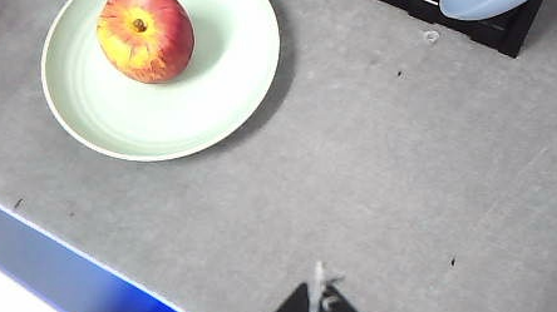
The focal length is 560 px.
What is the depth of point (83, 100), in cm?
47.6
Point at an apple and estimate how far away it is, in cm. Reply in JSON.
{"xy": [144, 33], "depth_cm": 43.1}
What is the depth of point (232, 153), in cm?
46.5
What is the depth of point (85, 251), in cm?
44.3
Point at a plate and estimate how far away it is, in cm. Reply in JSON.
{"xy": [220, 65], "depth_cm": 48.7}
